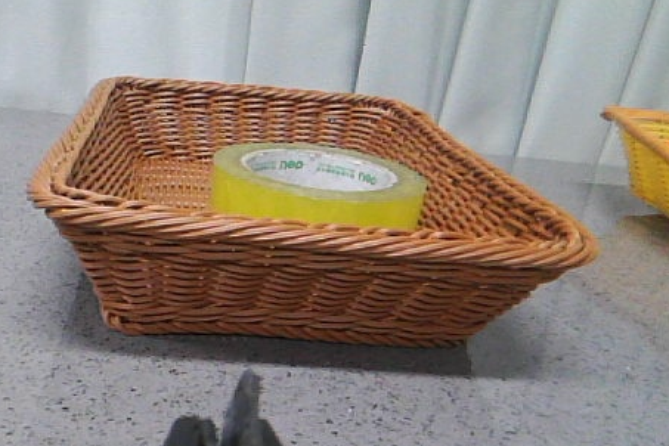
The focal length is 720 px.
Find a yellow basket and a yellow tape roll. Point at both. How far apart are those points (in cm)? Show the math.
Yellow basket: pixel (665, 179), depth ≈ 54.7 cm
Yellow tape roll: pixel (334, 198), depth ≈ 33.1 cm
Offset across the image ≈ 28.2 cm
Depth offset = 54.7 - 33.1 = 21.6 cm
Straight-line distance = √(offset across the image² + depth offset²) = √(28.2² + 21.6²) = 35.5 cm
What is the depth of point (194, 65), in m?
0.738
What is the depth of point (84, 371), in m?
0.296
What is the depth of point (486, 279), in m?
0.299
